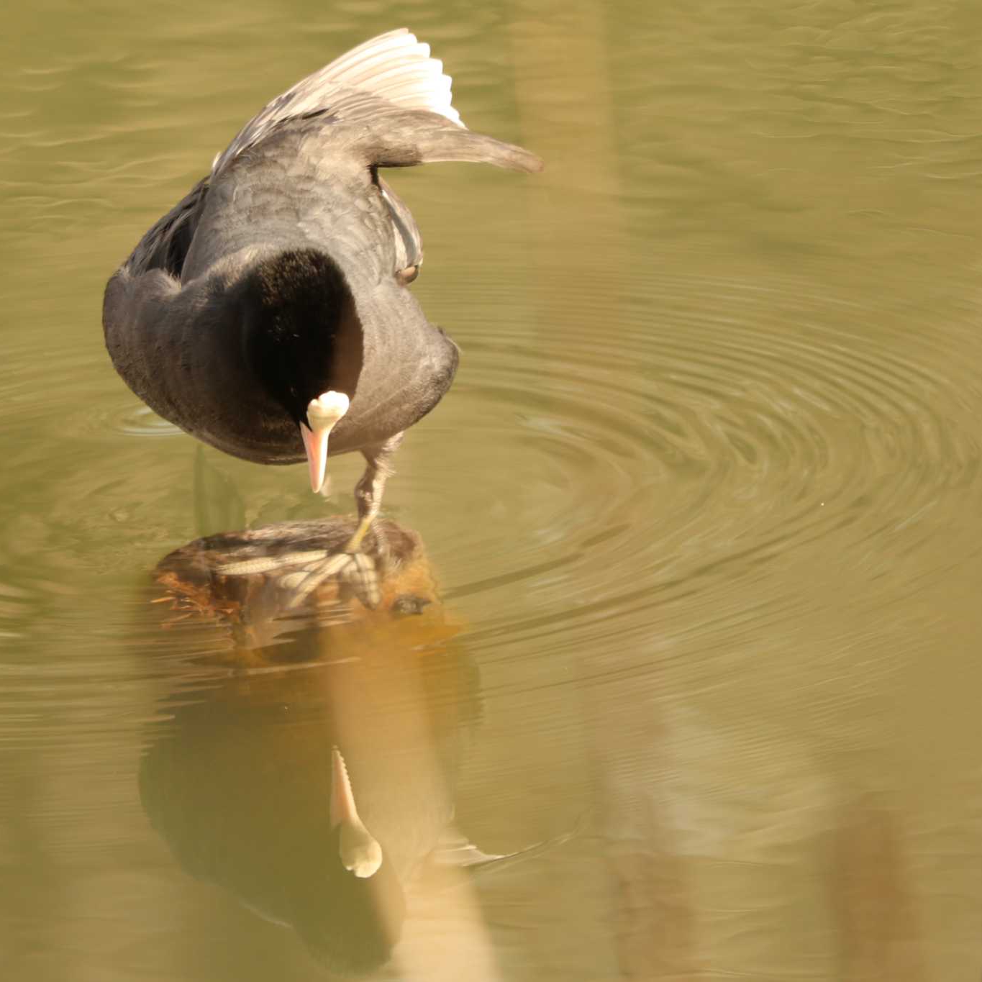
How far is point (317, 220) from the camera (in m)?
11.94
